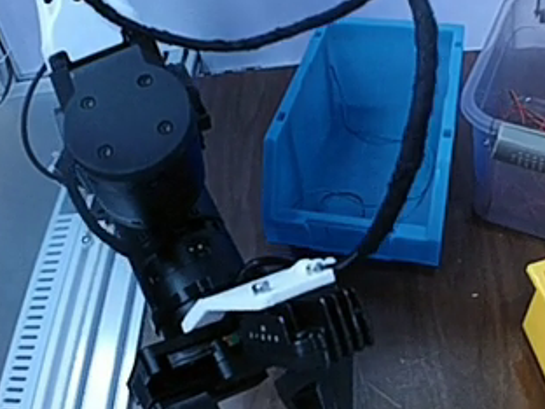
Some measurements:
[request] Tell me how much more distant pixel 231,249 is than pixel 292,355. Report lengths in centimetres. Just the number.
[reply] 10.0
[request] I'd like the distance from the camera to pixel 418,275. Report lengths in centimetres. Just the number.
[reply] 50.5
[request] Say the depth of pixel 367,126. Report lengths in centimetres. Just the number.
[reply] 63.7
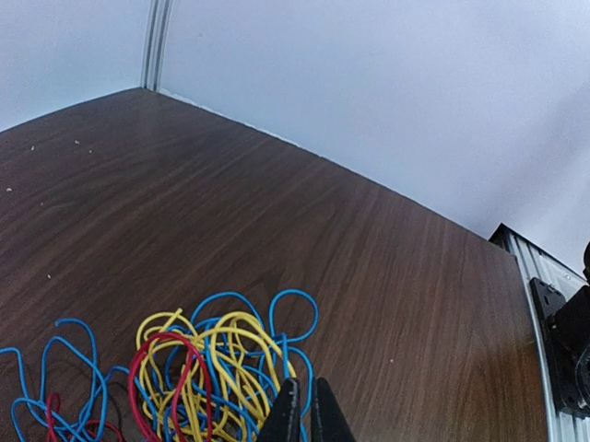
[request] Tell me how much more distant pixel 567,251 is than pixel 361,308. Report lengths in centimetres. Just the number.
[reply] 17.2
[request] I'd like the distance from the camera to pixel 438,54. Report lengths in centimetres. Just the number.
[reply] 35.3
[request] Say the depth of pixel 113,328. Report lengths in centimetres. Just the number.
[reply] 16.0
